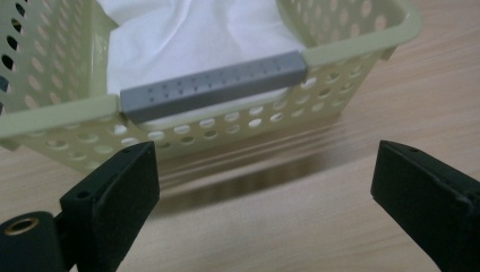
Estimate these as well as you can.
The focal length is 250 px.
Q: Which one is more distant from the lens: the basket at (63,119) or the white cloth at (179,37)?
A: white cloth
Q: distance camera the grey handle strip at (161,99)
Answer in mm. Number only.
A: 99
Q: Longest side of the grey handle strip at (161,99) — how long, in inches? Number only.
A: 3.1
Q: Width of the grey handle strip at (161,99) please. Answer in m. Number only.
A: 0.014
